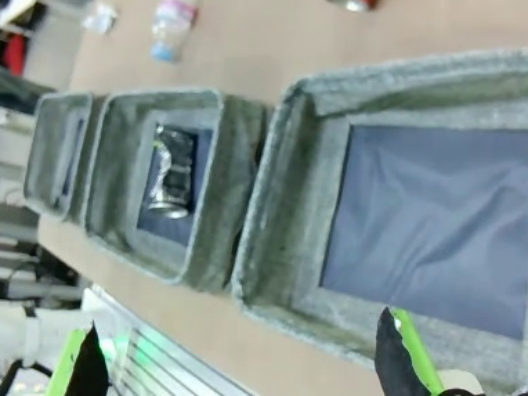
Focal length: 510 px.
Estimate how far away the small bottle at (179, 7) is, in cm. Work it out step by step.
Real size ≈ 5.7 cm
Edge pixels: (160, 1), (196, 13)
Size in the image = √((196 − 160)² + (13 − 1)²) = 38 px
Depth = focal length × real size / size in the image = 510 × 5.7 / 38 = 76.5 cm
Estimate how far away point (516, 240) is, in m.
0.329
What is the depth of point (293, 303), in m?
0.479
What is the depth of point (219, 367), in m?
0.570
